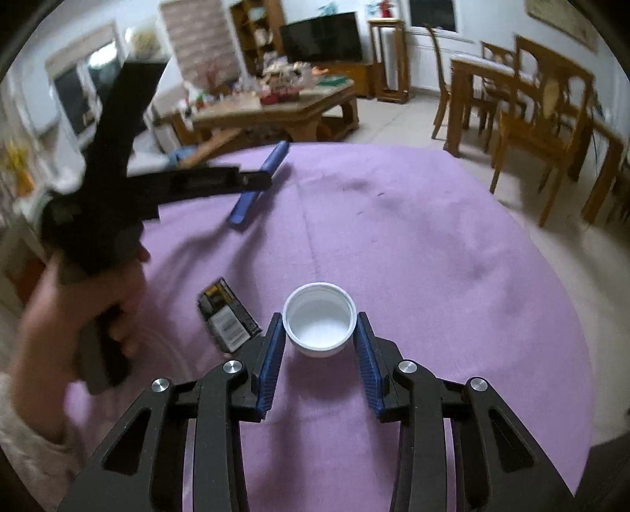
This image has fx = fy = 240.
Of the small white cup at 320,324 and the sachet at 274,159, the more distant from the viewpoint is the sachet.
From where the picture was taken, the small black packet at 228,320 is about 138 millimetres away.
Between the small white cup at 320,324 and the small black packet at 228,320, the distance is 58 millimetres.
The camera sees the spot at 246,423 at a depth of 101 millimetres.
